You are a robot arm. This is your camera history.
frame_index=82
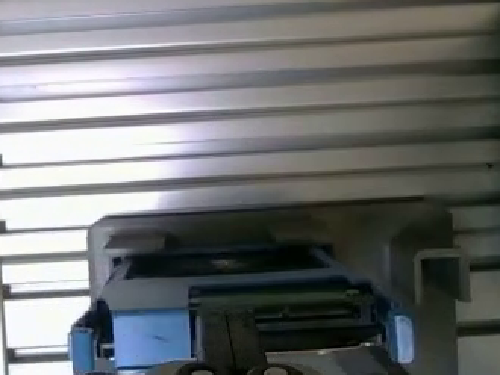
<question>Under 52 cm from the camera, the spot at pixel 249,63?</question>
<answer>yes</answer>
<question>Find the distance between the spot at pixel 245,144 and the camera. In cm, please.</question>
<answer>around 35.8 cm</answer>
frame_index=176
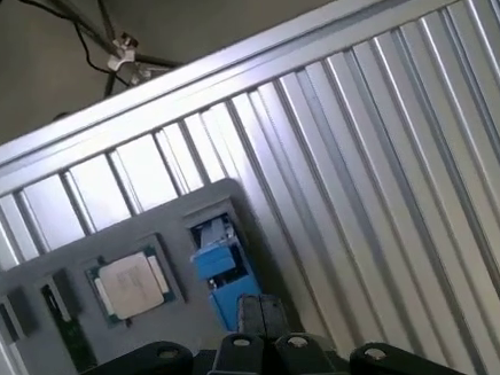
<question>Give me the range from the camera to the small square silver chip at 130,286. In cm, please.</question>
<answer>around 33.1 cm</answer>
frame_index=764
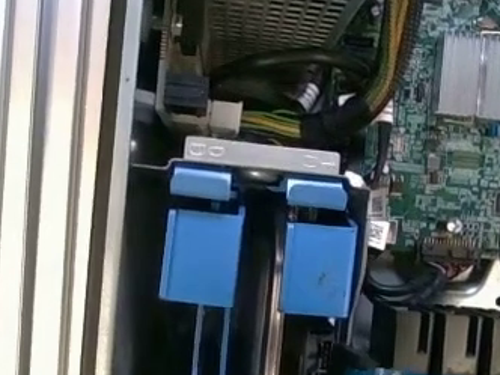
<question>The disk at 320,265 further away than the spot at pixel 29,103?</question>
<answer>no</answer>
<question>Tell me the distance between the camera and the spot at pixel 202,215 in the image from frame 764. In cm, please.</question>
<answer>around 16.8 cm</answer>
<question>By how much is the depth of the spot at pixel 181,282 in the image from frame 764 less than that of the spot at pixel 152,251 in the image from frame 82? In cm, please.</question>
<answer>14.5 cm</answer>
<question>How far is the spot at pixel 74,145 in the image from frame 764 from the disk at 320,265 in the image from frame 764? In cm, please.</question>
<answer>around 20.3 cm</answer>
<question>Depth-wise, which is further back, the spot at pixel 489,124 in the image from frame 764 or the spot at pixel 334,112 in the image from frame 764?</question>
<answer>the spot at pixel 489,124 in the image from frame 764</answer>
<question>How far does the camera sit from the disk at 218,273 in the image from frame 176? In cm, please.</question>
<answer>around 18.9 cm</answer>
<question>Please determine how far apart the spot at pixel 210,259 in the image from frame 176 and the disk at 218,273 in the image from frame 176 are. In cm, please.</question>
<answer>around 0.7 cm</answer>
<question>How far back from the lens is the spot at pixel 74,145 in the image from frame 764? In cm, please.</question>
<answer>around 32.9 cm</answer>
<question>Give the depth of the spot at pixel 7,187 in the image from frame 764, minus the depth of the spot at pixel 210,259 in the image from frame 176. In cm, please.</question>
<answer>13.6 cm</answer>
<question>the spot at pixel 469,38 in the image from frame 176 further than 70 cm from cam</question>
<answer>no</answer>
